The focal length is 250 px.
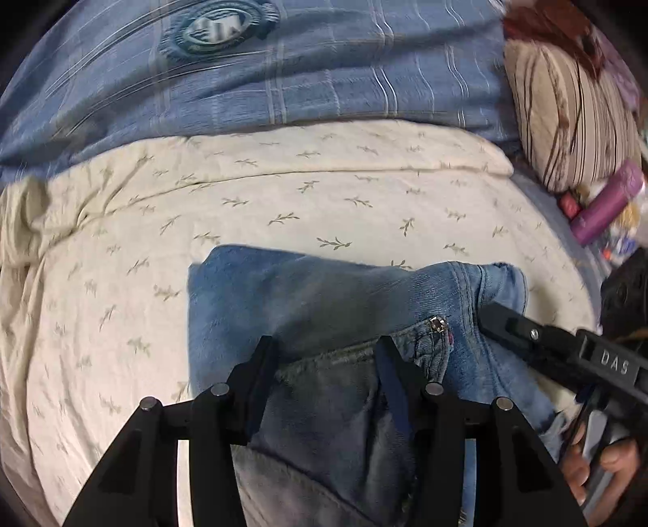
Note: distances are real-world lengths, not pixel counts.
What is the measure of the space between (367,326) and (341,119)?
11.50 inches

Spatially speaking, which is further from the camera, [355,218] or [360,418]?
[355,218]

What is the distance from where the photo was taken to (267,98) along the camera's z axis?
25.2cm

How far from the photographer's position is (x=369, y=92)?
273 mm

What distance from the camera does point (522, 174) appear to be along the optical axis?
0.376 metres

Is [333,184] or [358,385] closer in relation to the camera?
[358,385]

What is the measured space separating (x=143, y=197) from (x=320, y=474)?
305mm

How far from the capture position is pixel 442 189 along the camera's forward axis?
248 millimetres

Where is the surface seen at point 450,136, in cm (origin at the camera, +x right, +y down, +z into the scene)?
(19.6, -21.9, 30.0)

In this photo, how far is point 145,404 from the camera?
0.062m

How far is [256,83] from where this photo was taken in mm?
242

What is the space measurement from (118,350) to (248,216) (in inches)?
6.34

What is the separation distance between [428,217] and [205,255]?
20.8 cm

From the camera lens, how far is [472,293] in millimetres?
136

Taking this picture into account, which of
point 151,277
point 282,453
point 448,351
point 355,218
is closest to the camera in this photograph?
point 282,453

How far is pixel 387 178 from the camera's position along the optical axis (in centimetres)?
25.0

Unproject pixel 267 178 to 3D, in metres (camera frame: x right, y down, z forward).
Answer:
(-0.057, -0.103, 0.237)

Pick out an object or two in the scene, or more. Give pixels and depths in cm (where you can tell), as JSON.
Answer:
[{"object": "purple bottle", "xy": [608, 203]}, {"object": "striped pillow", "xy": [567, 122]}, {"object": "cream leaf-print sheet", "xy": [284, 195], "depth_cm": 22.6}, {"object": "blue denim pants", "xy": [324, 296], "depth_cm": 12.5}, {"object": "blue plaid blanket", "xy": [284, 81], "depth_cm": 24.9}]
